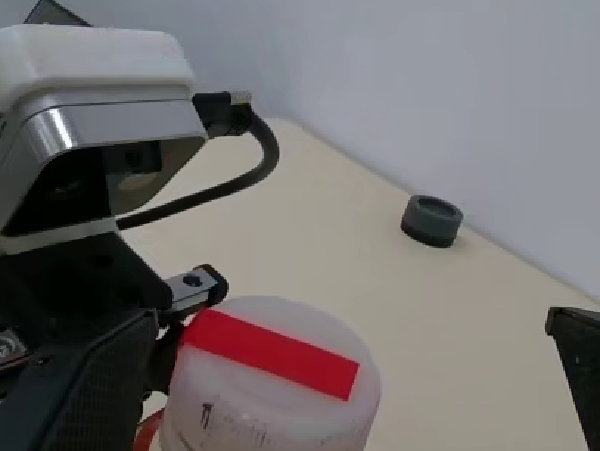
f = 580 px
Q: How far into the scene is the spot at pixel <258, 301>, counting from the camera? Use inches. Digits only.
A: 4.4
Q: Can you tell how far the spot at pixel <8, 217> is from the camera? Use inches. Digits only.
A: 4.6
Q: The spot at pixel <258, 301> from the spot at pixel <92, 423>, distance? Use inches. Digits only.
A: 1.8
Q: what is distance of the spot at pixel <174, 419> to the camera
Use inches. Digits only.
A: 3.7
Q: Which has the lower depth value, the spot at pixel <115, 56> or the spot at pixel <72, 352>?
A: spot at pixel <72, 352>
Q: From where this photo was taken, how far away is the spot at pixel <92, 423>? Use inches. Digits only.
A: 2.8
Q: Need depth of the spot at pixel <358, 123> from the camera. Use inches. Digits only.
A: 31.2
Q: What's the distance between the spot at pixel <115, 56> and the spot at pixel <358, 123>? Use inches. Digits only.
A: 27.3
